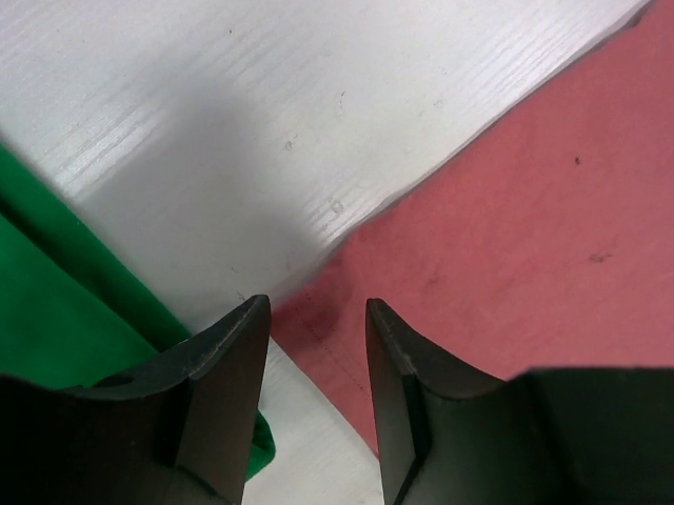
Operator: Question for the scene: gripper goes 0.06 meters ahead in its facing direction — is the pink cloth at (524, 258) still beyond it?
Robot: no
Operator: Tell me if the tool tip is pointed at the pink cloth at (524, 258) with no more than 0.04 meters of miss.
Robot: no
